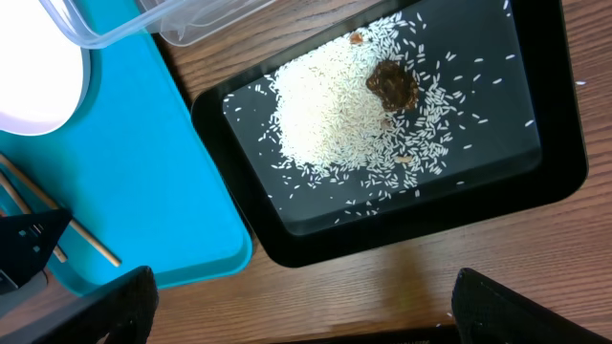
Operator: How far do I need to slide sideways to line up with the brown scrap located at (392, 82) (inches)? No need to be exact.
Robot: Right 3 inches
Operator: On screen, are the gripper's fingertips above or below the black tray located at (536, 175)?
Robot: Below
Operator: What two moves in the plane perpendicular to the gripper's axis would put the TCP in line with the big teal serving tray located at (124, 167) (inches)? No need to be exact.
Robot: Left 8 inches; down 3 inches
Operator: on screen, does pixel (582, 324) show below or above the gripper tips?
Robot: Below
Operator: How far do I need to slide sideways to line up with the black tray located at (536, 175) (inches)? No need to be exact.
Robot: Right 8 inches
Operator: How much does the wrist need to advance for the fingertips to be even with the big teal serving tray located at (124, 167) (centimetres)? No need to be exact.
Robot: 24 centimetres
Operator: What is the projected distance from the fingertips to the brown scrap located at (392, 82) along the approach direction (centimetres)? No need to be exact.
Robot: 17 centimetres
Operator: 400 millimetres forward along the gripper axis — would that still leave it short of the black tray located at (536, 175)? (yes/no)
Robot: No
